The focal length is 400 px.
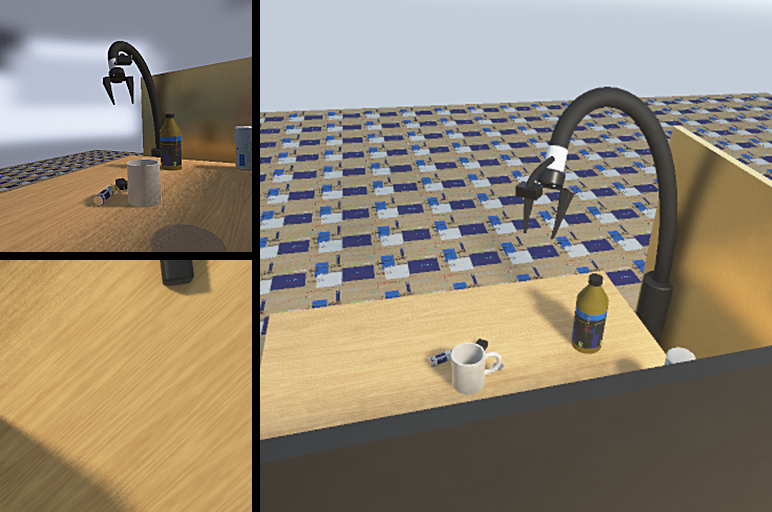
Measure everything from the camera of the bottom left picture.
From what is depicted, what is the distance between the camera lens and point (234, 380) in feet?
1.112

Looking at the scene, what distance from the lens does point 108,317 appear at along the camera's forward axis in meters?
0.340

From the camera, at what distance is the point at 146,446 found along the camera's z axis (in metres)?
0.336

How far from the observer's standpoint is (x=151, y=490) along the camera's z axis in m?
0.334

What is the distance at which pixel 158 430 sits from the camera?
1.104 ft

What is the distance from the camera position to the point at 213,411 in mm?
338
